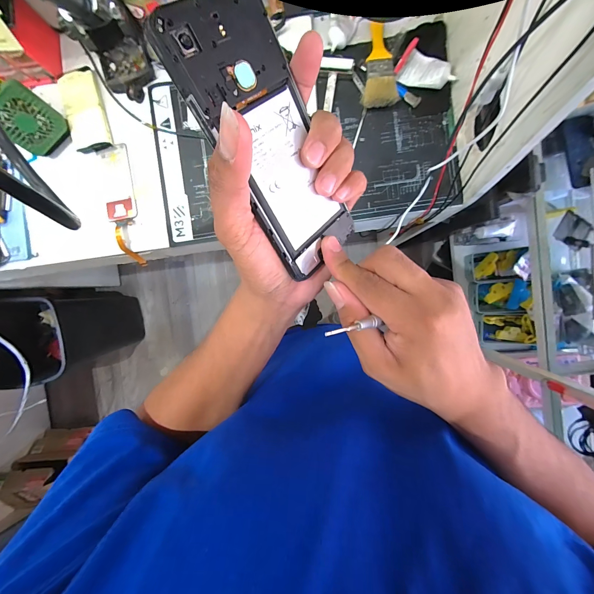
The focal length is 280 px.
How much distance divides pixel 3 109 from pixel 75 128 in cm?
10.3

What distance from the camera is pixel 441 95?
520mm

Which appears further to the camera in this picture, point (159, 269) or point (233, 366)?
point (159, 269)

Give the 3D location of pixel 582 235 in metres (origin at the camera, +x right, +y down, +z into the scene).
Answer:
(0.690, -0.150, 0.676)

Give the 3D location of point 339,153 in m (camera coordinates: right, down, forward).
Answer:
(0.029, -0.096, 0.188)

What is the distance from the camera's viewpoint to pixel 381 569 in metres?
0.135

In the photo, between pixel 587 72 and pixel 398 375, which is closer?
pixel 398 375

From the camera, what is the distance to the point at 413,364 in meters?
0.181

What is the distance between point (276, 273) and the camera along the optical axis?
19.3 centimetres

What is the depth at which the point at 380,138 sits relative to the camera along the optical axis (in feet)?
1.777

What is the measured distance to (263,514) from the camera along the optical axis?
152 millimetres

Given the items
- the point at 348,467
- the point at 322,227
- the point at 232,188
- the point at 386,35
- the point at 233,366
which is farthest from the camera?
the point at 386,35

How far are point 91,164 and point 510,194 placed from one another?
920mm

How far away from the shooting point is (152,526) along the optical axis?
0.157 metres

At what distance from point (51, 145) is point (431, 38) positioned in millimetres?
766

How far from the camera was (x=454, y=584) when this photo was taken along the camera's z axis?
0.433 ft

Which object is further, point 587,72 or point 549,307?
point 549,307

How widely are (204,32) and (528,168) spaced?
2.298ft

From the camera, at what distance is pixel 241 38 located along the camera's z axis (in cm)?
15.1

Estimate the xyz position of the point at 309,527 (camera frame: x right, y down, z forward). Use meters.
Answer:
(0.007, 0.121, 0.147)

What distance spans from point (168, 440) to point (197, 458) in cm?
8.6

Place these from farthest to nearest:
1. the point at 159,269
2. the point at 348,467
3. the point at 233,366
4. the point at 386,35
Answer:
the point at 159,269 → the point at 386,35 → the point at 233,366 → the point at 348,467

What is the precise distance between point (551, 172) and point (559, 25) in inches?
31.92
